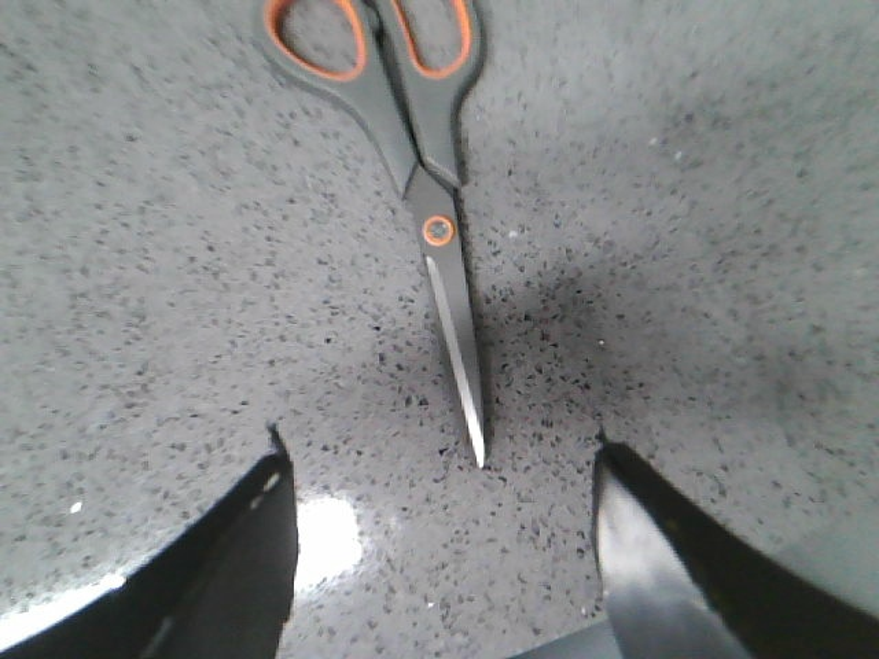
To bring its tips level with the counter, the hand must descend 11.6 centimeters.
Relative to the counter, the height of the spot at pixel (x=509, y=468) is 0.0 centimeters.
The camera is 23.6 centimeters above the counter.
